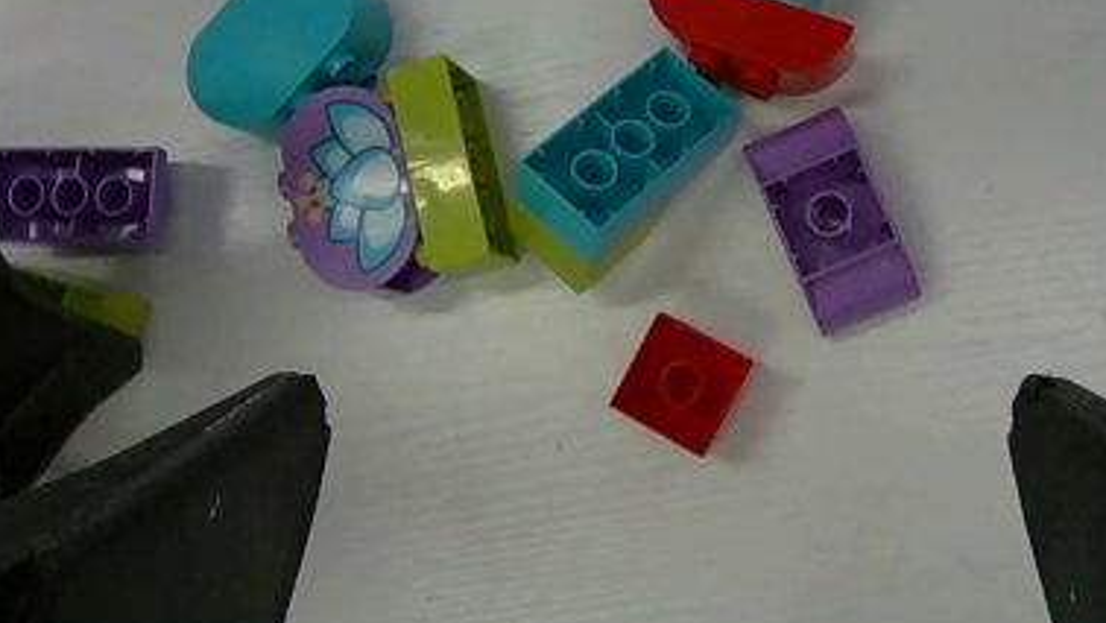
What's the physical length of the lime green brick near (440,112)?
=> Around 6.5 centimeters.
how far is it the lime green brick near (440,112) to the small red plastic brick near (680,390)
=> Around 10.8 centimeters.
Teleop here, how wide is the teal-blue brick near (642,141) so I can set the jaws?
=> Around 3.5 centimeters.
